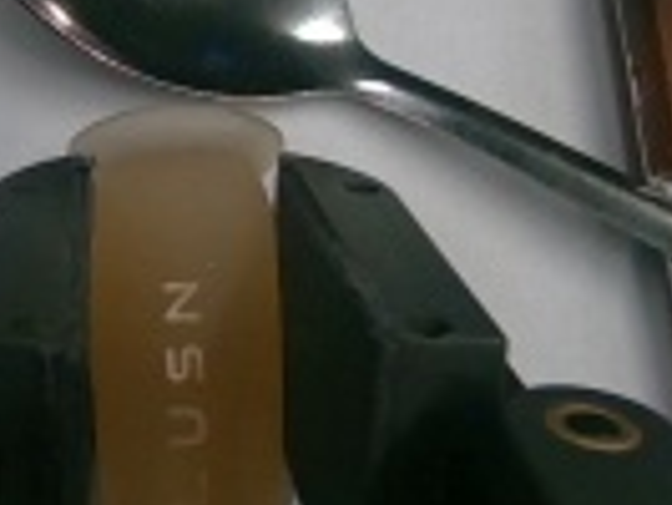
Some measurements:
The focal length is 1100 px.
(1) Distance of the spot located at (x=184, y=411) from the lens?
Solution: 8.1 centimeters
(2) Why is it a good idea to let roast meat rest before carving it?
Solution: Resting helps the meat keep more of its juices when it is cut.
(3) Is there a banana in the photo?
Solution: No, there is no banana in view.
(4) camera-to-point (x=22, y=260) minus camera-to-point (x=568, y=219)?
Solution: -4.9 centimeters
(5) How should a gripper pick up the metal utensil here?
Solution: It should close gently around the spoon's long, thin handle and lift it slowly so that it doesn't slip.
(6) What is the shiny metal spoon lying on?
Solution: The spoon is lying on a pale, whitish surface.
